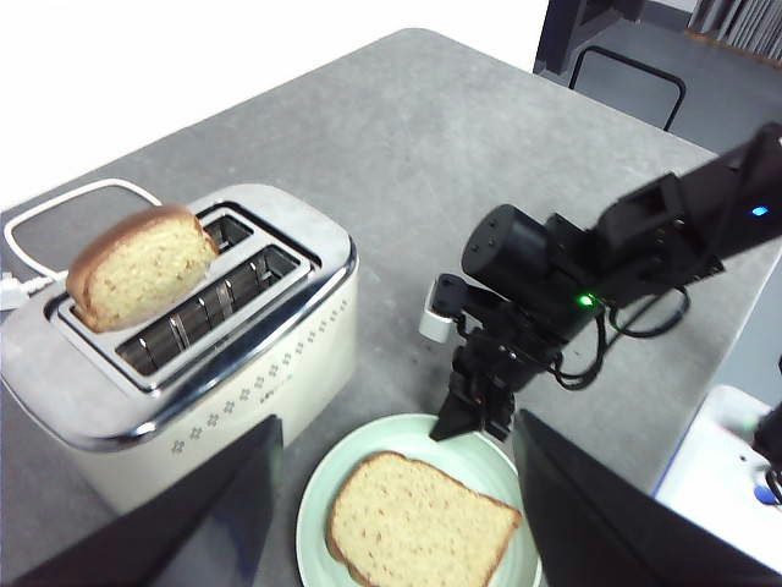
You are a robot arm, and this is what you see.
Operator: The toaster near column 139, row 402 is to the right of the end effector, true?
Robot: No.
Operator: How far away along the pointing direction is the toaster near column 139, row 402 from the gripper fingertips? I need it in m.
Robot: 0.195 m.
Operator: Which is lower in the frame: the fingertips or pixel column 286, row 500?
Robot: Pixel column 286, row 500.
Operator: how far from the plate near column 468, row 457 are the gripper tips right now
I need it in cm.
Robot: 43.5 cm.
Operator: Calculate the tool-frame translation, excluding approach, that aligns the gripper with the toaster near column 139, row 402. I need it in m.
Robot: Left by 0.162 m, then down by 0.113 m.
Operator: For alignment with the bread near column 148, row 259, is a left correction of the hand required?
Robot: Yes.
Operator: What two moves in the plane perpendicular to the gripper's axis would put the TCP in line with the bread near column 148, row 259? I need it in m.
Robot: Left by 0.182 m, then down by 0.046 m.
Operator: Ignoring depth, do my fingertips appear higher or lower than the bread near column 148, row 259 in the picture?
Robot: Lower.
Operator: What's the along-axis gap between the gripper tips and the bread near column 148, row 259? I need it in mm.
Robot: 278 mm.
